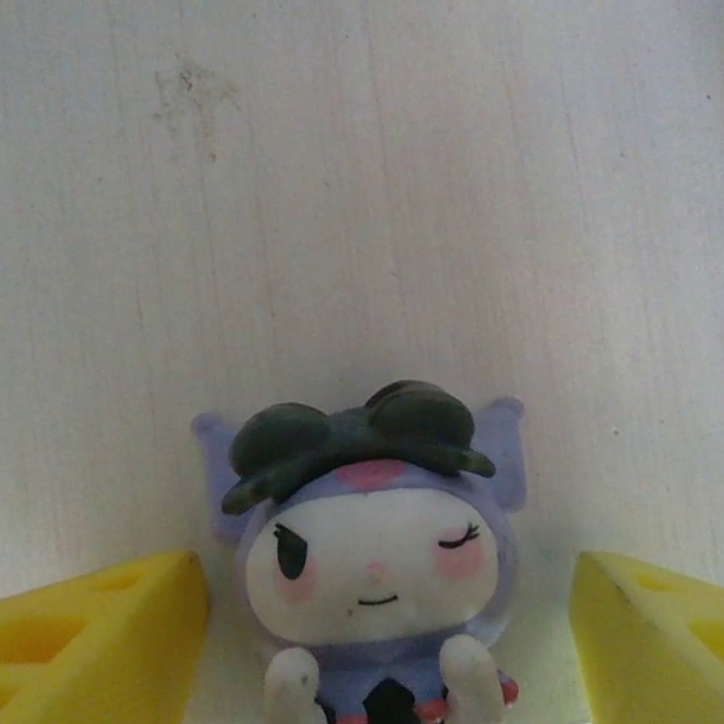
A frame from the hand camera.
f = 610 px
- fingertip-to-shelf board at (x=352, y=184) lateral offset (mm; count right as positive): -6
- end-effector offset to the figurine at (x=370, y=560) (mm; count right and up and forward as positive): (-2, 18, -14)
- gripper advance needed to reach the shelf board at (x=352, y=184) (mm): 34
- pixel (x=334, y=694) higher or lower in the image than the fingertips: lower
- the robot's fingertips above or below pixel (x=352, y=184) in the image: below
